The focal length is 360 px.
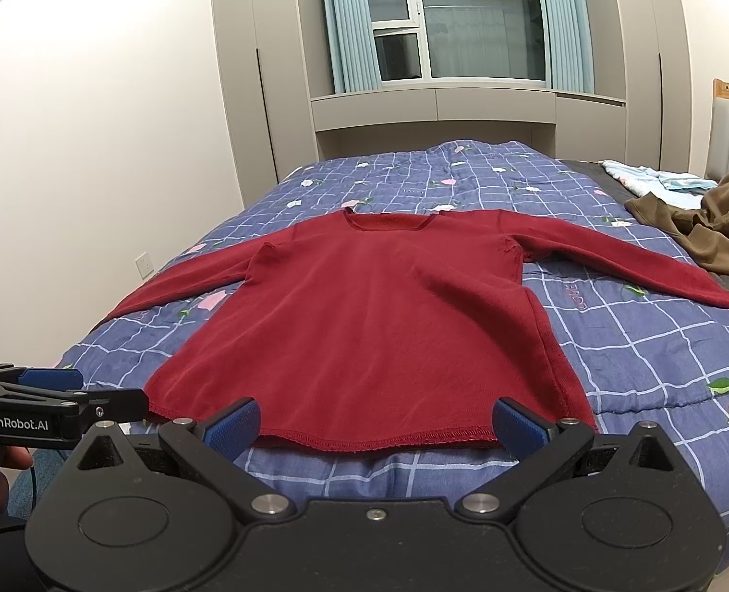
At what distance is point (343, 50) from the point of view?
1974 mm

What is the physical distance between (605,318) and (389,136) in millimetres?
1889

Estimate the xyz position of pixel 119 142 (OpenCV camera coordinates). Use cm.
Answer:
(-103.1, -65.7, 115.5)

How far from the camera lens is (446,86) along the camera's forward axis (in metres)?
1.654

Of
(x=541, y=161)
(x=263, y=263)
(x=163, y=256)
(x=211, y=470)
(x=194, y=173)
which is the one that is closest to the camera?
(x=211, y=470)

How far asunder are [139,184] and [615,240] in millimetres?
1667

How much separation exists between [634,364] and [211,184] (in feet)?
6.728

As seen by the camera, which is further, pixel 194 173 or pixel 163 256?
pixel 194 173

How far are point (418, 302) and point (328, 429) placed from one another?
177mm

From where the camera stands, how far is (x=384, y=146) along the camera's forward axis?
1.987 meters

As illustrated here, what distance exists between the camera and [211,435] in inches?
3.68

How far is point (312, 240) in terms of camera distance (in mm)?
566

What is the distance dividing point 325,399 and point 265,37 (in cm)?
216.5

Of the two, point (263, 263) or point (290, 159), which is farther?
point (290, 159)

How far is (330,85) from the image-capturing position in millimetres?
2143

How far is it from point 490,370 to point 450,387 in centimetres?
3.3

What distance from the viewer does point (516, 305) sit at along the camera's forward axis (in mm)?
270

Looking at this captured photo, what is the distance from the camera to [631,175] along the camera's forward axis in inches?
38.29

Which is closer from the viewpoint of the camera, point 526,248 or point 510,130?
point 526,248

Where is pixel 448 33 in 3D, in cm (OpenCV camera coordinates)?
(58.7, -191.8, 205.0)

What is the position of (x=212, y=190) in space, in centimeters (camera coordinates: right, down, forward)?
(-86.0, -60.1, 185.0)

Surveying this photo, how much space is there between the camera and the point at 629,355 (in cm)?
26.1

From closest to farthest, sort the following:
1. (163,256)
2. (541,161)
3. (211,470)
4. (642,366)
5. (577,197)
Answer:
(211,470) < (642,366) < (577,197) < (541,161) < (163,256)
